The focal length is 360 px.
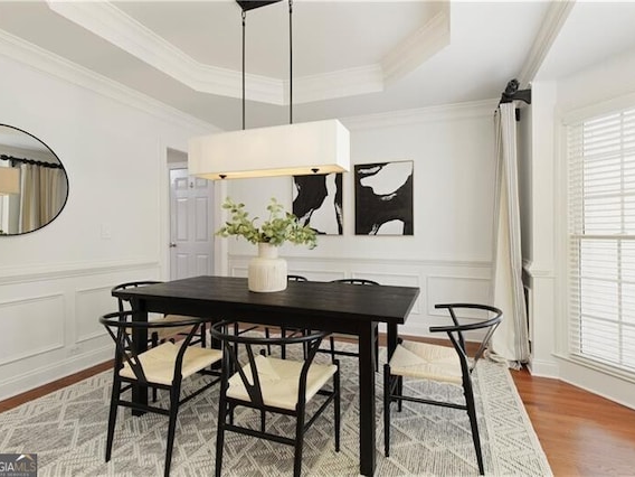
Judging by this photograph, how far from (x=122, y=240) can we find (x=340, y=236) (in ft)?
7.77

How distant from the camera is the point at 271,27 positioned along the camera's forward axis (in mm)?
2775

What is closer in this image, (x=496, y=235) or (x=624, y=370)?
(x=624, y=370)

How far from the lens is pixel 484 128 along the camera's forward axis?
3.79 meters

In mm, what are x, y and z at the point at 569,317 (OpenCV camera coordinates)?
(2012, 629, 2794)

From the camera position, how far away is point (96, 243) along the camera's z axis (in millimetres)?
3253

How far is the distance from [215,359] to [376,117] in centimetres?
326

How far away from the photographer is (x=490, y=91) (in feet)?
11.4

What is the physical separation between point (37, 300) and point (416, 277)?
3.53 m

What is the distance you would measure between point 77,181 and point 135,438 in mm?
2159

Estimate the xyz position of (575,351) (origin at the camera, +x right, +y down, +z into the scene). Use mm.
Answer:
(2020, 880, 2743)

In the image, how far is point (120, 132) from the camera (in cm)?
345

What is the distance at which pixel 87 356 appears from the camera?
3.19 m

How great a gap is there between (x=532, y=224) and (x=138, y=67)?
11.7 feet

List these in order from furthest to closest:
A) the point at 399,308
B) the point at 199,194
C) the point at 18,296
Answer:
the point at 199,194 > the point at 18,296 > the point at 399,308

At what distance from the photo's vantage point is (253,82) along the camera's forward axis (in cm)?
369

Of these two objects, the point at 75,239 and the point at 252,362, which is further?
the point at 75,239

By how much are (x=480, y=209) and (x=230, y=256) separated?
329 cm

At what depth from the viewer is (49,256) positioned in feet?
9.42

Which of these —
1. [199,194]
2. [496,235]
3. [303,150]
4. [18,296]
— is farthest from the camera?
[199,194]

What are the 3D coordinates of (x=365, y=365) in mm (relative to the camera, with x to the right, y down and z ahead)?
(241, 640, 1793)

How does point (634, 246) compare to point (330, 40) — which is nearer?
point (634, 246)

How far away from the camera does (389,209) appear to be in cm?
417
